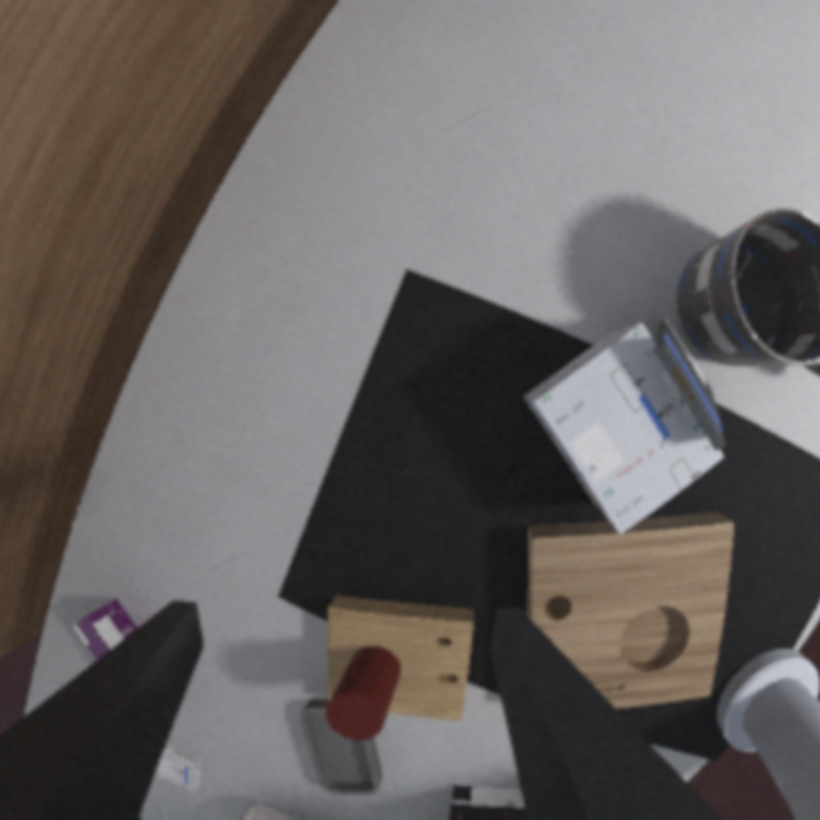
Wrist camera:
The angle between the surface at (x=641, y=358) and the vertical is 90°.
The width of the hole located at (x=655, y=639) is 51 millimeters.
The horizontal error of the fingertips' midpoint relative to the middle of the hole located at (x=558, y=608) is 117 millimeters.
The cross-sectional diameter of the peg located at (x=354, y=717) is 37 millimeters.
